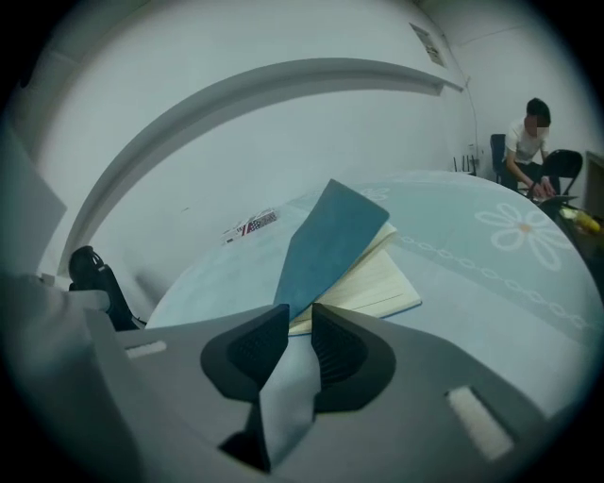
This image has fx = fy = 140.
whats closer to the camera the spot at pixel 276,277 or the spot at pixel 215,194
1. the spot at pixel 215,194 2. the spot at pixel 276,277
-> 2
The spot at pixel 206,262 closer than the spot at pixel 311,165?
1. No 2. Yes
-> 2
Which has more distance from the camera: the spot at pixel 343,134 or the spot at pixel 175,293?
1. the spot at pixel 175,293 2. the spot at pixel 343,134
-> 2
From this vantage point, how far off is the spot at pixel 187,179?
1. 67.8 centimeters 2. 125.3 centimeters
-> 1
